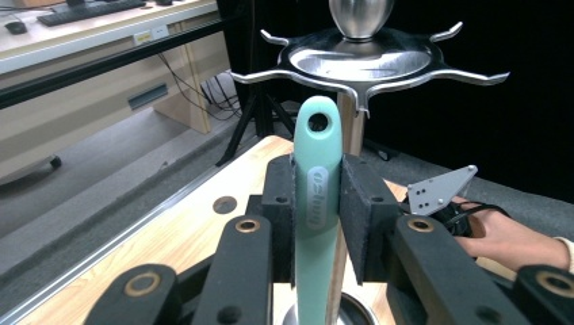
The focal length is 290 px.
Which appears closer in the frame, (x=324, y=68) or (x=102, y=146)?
(x=324, y=68)

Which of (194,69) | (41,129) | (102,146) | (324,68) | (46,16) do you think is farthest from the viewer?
(102,146)

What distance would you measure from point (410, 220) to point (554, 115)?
152.1cm

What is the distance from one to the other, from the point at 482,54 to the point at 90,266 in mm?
1833

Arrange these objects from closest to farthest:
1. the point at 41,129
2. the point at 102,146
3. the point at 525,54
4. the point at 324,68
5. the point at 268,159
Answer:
the point at 324,68, the point at 268,159, the point at 525,54, the point at 41,129, the point at 102,146

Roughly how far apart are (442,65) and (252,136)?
1.903 metres

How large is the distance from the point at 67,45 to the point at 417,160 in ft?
5.845

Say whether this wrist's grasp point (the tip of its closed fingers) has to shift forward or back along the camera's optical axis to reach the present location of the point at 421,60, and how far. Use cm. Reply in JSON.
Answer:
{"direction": "forward", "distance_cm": 2.4}

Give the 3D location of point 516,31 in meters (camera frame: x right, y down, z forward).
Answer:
(0.841, -0.481, 1.069)

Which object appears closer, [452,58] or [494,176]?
[452,58]

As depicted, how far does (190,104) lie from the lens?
188.4cm

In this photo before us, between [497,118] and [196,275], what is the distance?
1.560 m

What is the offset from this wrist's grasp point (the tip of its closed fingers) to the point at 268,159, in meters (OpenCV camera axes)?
(-0.054, -0.016, 0.593)

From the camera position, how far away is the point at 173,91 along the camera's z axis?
1.683m

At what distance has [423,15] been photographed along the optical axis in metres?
1.201

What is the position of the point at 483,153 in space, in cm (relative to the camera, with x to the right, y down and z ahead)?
(95.3, -4.4, 141.4)

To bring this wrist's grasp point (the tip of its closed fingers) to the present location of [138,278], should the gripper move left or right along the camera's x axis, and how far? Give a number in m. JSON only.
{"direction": "left", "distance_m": 0.039}

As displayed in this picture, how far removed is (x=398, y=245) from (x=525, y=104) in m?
1.500

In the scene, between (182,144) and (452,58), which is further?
(182,144)

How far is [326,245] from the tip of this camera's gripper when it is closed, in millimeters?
36

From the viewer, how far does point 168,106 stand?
80.70 inches

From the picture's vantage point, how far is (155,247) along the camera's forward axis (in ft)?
1.739

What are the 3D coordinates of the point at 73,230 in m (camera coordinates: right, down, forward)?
(-1.005, 0.321, 1.372)

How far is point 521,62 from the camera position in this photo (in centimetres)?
112.0

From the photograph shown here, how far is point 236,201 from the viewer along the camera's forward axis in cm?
60.6

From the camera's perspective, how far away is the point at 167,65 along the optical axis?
1581mm

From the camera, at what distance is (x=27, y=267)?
1.233 m
